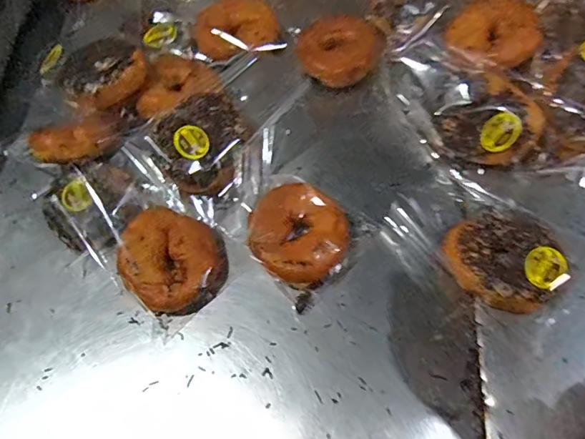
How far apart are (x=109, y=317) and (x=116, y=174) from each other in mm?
145

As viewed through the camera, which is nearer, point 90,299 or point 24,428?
point 24,428

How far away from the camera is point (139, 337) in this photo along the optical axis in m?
0.426

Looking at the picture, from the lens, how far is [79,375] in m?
0.418

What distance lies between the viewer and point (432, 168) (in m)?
0.497

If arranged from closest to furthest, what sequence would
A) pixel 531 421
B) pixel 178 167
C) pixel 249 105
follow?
pixel 531 421 < pixel 178 167 < pixel 249 105

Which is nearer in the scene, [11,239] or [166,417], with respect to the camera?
[166,417]

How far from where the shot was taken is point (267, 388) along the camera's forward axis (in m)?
0.398

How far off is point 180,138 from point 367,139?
0.684 feet

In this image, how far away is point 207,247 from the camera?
446 millimetres

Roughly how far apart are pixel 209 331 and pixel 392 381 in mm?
174

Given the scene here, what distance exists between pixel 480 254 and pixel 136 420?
1.125 ft

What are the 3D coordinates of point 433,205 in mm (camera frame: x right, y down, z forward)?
(148, -15, 476)

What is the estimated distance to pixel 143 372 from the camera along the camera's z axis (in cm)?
41.4

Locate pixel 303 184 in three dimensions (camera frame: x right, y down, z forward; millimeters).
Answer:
(11, -35, 452)

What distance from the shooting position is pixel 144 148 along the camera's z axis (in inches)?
18.20

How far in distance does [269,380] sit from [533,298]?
24.4 centimetres

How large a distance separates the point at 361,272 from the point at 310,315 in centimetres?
6.7

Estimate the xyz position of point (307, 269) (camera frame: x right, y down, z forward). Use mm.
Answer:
(13, 46, 416)

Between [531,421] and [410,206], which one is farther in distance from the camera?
[410,206]

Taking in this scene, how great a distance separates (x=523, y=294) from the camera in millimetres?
399

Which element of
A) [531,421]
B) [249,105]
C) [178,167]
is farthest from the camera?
[249,105]

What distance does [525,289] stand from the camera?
0.399 m
